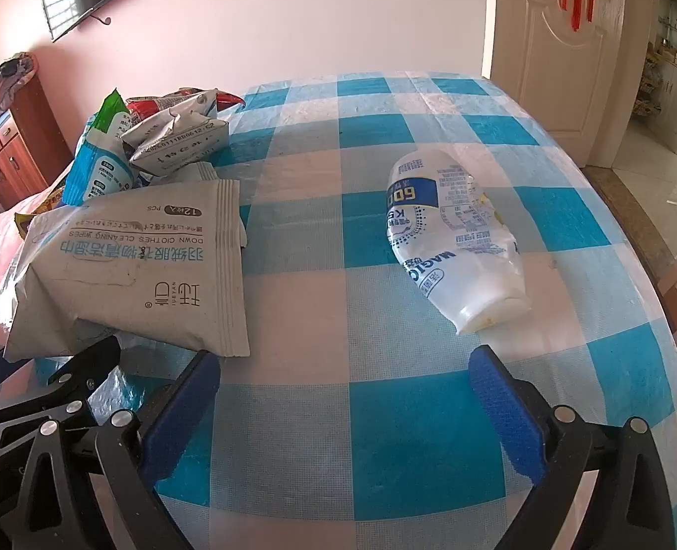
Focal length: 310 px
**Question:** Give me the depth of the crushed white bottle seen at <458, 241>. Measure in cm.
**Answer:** 12.2 centimeters

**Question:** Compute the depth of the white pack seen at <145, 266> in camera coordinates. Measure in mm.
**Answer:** 123 millimeters

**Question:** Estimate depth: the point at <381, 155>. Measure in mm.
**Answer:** 216 millimeters

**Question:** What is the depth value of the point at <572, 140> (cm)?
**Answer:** 97.2 centimeters

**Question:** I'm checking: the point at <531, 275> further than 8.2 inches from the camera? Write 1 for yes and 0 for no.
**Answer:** 0

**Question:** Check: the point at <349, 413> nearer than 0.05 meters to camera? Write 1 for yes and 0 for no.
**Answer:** 0

